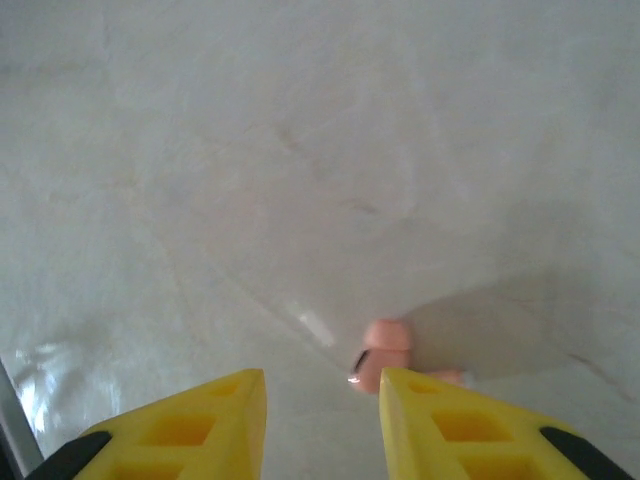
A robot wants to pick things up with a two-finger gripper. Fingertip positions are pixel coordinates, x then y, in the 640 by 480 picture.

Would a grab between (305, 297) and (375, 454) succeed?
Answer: No

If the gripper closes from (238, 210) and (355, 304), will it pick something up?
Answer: No

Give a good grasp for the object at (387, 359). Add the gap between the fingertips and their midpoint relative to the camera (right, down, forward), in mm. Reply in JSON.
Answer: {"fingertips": [[338, 325], [444, 382]], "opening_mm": 35, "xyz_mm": [22, 33, 117]}

